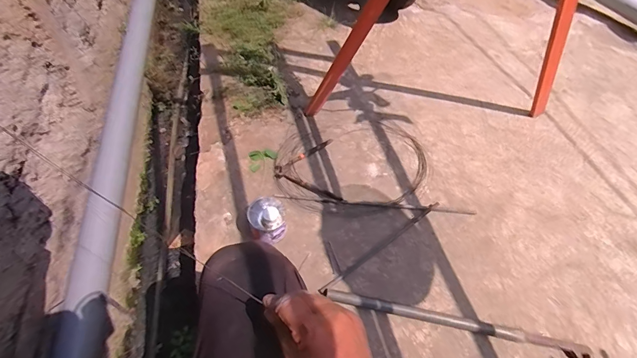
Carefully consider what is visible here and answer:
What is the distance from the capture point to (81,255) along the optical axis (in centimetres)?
87.4

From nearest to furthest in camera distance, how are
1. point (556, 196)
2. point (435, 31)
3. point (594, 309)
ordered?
point (594, 309) < point (556, 196) < point (435, 31)

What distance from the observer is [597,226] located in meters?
1.022

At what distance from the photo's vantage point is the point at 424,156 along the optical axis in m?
1.151

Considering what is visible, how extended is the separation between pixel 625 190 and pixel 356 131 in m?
0.853

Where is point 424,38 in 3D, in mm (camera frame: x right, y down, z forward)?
(426, -562, 1458)

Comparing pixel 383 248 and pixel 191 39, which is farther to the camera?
pixel 191 39

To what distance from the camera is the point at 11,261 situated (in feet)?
2.270

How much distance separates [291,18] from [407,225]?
1.001m

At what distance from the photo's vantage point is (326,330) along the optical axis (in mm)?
334

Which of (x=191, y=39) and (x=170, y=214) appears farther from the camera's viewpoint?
(x=191, y=39)

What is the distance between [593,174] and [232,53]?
1298 millimetres

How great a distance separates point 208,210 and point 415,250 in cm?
58.0

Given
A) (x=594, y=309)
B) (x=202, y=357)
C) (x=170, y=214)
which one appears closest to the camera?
(x=202, y=357)

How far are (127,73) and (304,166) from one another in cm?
74.2

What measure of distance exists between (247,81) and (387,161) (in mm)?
561

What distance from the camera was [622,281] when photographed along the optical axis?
958 millimetres

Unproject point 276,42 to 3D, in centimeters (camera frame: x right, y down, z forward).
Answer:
(-15.7, -51.2, 136.2)

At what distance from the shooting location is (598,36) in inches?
61.43

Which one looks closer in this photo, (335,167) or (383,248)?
(383,248)

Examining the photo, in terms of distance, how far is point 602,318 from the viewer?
893mm

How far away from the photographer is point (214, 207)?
1.026 m

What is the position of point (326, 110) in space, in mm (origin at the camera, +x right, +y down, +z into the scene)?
(28, -233, 1240)
